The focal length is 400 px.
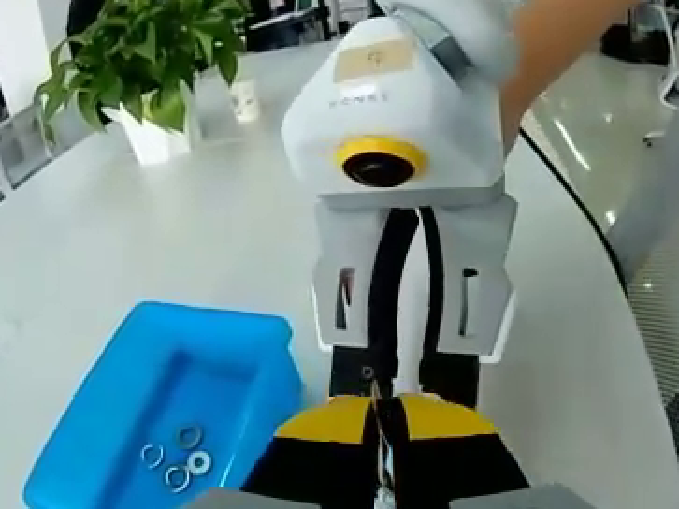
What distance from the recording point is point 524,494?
55 mm

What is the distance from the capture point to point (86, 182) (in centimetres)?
65.1

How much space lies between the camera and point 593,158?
1.94m

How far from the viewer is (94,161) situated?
75.6cm

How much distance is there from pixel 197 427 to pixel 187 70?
0.51 m

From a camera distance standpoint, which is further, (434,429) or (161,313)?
(161,313)

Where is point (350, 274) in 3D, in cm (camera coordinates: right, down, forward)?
(0.5, 0.8, 16.6)

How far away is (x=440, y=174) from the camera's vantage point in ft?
0.41

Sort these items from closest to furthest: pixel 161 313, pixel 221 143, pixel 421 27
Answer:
pixel 421 27
pixel 161 313
pixel 221 143

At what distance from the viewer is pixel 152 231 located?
0.44 meters

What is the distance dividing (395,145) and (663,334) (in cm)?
24.5

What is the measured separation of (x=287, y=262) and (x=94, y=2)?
60.02 inches

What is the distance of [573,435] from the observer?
0.566 ft

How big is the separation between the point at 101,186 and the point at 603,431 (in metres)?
0.75

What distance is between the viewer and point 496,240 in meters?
0.14

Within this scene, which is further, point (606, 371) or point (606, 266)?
point (606, 266)

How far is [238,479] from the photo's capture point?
160 millimetres

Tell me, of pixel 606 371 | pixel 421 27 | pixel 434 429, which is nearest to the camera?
pixel 434 429

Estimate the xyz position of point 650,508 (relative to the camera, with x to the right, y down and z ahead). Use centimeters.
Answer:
(15.0, 13.6, 12.1)

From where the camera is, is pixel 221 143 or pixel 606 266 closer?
pixel 606 266

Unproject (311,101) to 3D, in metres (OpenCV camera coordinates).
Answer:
(-0.009, -0.044, 0.109)

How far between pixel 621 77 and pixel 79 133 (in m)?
5.14

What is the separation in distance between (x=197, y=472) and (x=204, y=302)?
0.16m
